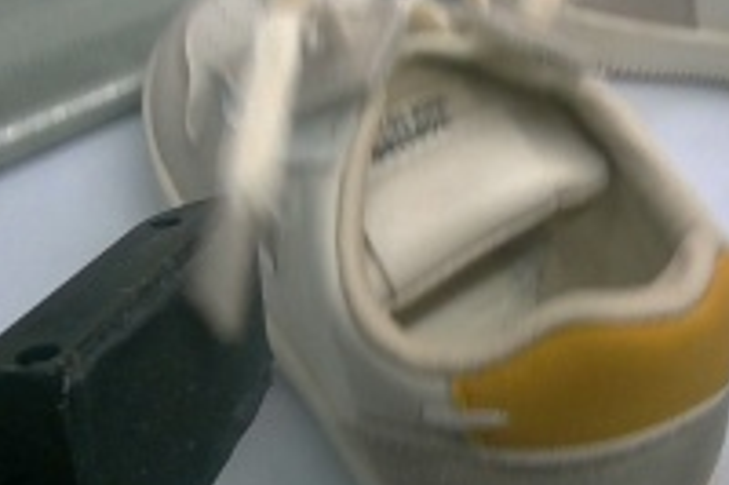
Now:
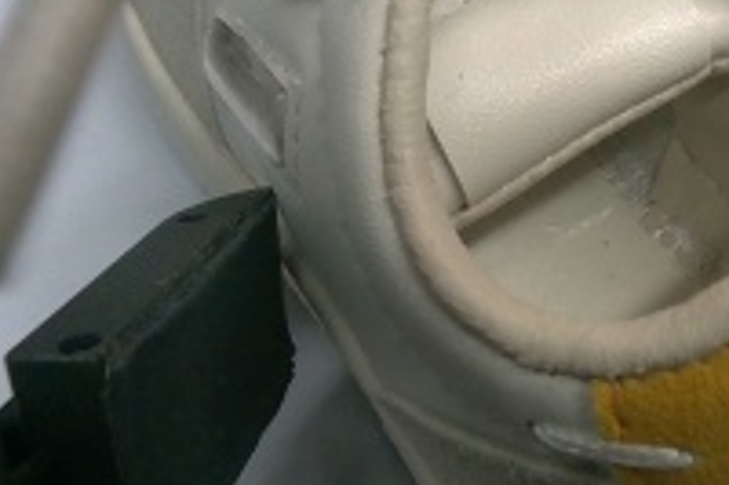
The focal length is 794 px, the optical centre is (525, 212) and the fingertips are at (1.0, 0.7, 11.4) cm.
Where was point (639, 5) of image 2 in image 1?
[505, 165]
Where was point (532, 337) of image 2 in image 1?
[418, 354]
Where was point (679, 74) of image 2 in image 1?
[534, 207]
